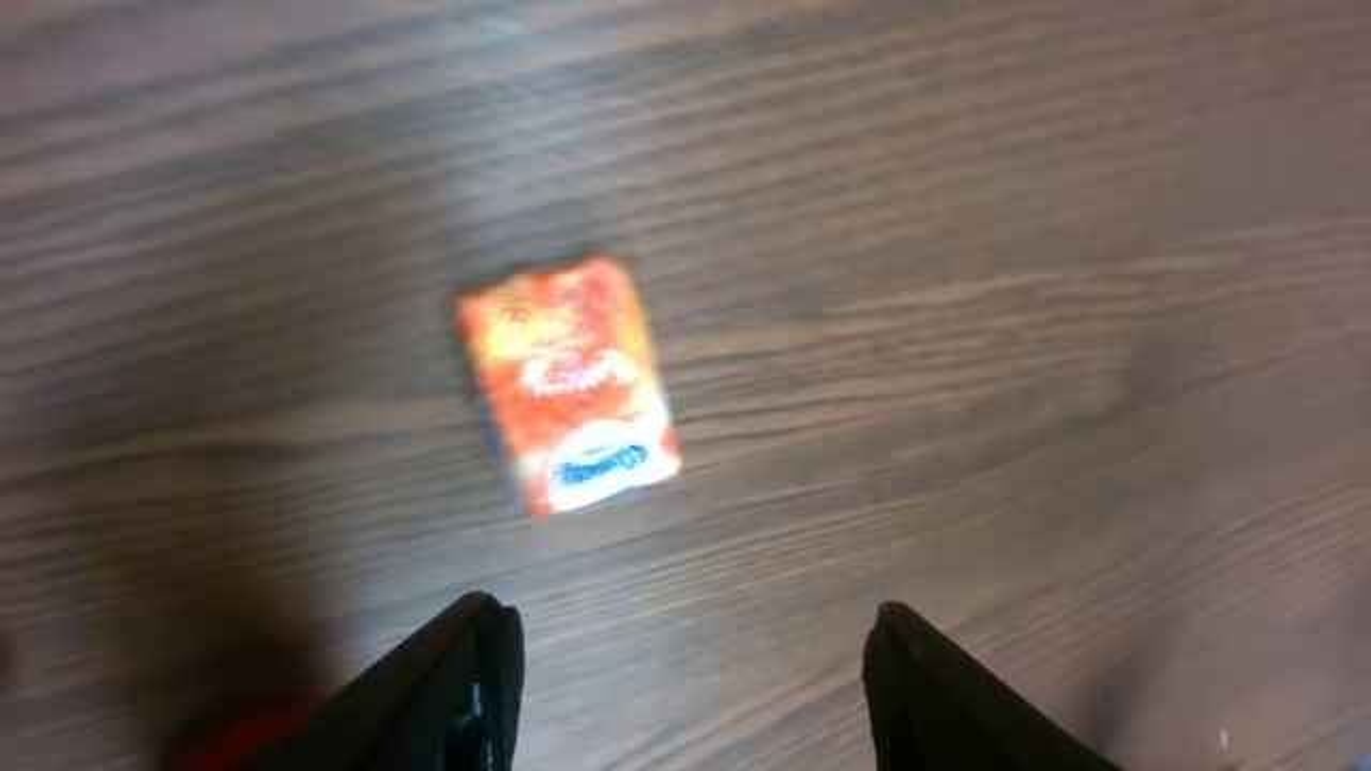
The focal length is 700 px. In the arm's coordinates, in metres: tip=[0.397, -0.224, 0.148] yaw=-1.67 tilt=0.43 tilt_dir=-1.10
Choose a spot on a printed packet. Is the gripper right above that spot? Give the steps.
Printed packet: at (553, 328)
Going straight down, the gripper lands at: (534, 411)
Gap right in the picture ≈ 0.007 m
Gap up in the picture ≈ 0.025 m
Picture right, in the arm's axes = (cos(yaw), sin(yaw)) = (cos(-1.67), sin(-1.67)) = (-0.099, -0.995)
Picture up, in the arm's axes = (-sin(yaw), cos(yaw)) = (0.995, -0.099)
Move = gap right * picture right + gap up * picture up = 0.007 * (-0.099, -0.995) + 0.025 * (0.995, -0.099) = (0.024, -0.009) m
Goal = tip + move = (0.397, -0.224) + (0.024, -0.009) = (0.421, -0.233) m
Length of the move = sqrt(0.024^2 + (-0.009)^2) = 0.026 m
Lined up (within 0.02 m)? 0.026 >= 0.02, so no
